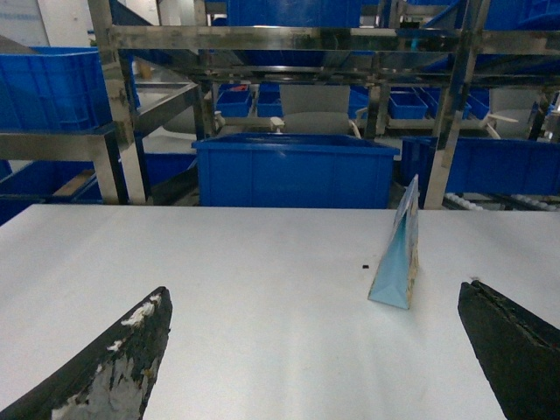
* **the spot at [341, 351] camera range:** 43 centimeters
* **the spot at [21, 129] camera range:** 77 centimeters
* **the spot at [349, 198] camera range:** 84 centimeters
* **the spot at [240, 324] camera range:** 47 centimeters
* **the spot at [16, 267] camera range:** 58 centimeters
